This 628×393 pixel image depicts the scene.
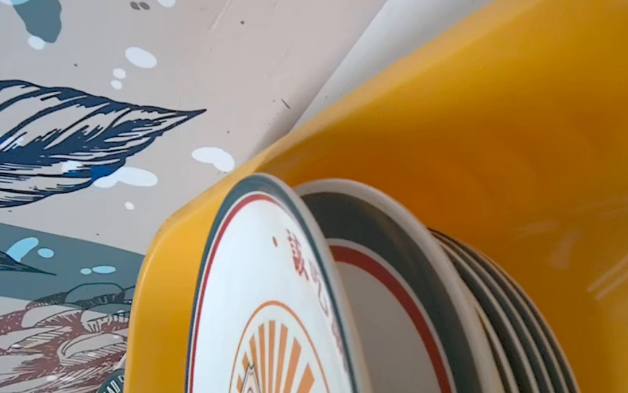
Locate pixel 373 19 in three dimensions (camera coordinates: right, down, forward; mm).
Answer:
(38, -95, 308)

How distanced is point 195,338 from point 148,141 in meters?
0.158

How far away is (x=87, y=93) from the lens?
31.8 centimetres

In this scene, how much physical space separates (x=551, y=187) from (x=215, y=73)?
0.216 m

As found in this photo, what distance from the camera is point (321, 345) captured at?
0.129m

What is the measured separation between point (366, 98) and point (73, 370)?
48.7 cm

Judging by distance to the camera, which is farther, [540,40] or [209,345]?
[209,345]

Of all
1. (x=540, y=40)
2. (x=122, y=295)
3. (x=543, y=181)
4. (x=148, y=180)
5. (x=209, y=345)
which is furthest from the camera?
(x=122, y=295)

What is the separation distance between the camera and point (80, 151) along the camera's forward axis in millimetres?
344

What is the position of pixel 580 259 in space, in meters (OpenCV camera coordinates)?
(0.091, 0.020, 0.156)

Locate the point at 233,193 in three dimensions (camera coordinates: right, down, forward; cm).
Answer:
(-2.6, 0.0, 17.7)

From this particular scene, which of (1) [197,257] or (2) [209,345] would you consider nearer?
(2) [209,345]

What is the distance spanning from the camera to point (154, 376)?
268mm

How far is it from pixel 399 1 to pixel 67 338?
408 mm

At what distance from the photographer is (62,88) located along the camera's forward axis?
314 millimetres

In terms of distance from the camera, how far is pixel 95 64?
0.307 m

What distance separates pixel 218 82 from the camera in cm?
32.4

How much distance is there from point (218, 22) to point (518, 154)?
19.4 centimetres

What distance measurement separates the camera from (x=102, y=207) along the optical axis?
0.381 metres

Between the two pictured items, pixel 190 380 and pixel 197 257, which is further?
pixel 197 257

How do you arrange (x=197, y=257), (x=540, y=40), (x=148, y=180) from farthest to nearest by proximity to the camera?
(x=148, y=180)
(x=197, y=257)
(x=540, y=40)

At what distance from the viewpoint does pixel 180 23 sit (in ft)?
0.976

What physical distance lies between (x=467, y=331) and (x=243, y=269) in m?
0.093
